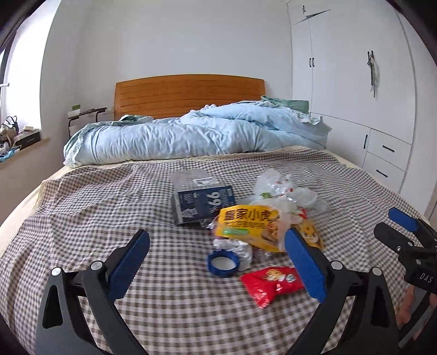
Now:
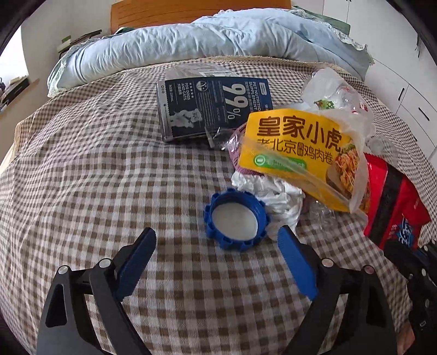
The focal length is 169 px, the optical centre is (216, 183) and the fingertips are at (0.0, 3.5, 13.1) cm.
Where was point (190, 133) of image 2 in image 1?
[191, 221]
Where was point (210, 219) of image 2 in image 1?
[210, 263]
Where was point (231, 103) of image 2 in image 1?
[211, 203]
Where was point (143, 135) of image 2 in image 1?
[162, 220]
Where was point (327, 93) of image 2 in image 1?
[267, 187]
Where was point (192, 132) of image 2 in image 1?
[192, 220]
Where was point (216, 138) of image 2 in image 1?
[204, 223]
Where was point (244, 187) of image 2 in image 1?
[220, 245]
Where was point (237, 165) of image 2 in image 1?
[215, 235]
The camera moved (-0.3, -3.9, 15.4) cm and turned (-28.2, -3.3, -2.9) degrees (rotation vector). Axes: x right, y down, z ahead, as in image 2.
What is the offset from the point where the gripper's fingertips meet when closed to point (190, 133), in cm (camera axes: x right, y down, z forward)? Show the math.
Match in image 1: (191, 221)
Lens distortion: small
With the camera's turn undone = (191, 221) rotated by (28.2, 3.3, 2.9) degrees = (201, 135)
Shift in x = 201 - 190 = 11 px
Pixels from centre = 201 - 216 = -15 px
Depth = (focal length * move right - pixels from centre * move ahead) / shift = (169 * (-0.3) - (-15) * 15.4) / 11 = (-50.7 - (-231)) / 11 = 180.3 / 11 = 16.4 cm
Right of the camera: about -2.6 cm
Down from the camera: about -5.0 cm
Offset = (right, down, depth) - fingertips = (-2.6, -5.0, 16.4) - (0.0, 3.5, 13.1) = (-2.6, -8.5, 3.3) cm
Between the fingers? no
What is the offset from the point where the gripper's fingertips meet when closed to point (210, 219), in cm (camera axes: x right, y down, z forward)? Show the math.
Match in image 1: (210, 263)
Lens distortion: too large to triangulate
Estimated depth: about 12.7 cm
Right of the camera = (x - centre x) * depth / focal length = (210 - 216) * 12.7 / 169 = -0.5 cm
Down from the camera = (y - centre y) * depth / focal length = (219 - 183) * 12.7 / 169 = 2.7 cm
Offset = (right, down, depth) - fingertips = (-0.5, 2.7, 12.7) - (0.0, 3.5, 13.1) = (-0.5, -0.8, -0.4) cm
Between the fingers? yes
